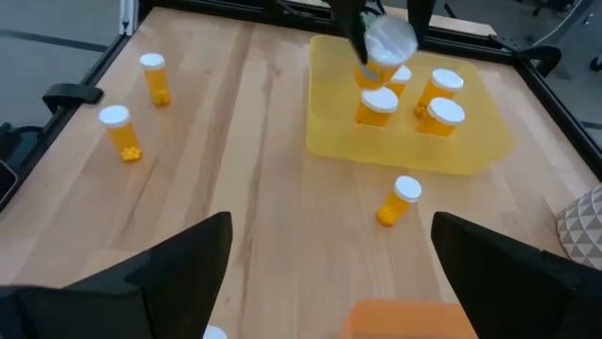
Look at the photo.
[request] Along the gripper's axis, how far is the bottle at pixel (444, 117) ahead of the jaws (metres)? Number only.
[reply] 0.268
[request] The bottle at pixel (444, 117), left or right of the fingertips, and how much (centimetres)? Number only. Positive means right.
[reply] 15.9
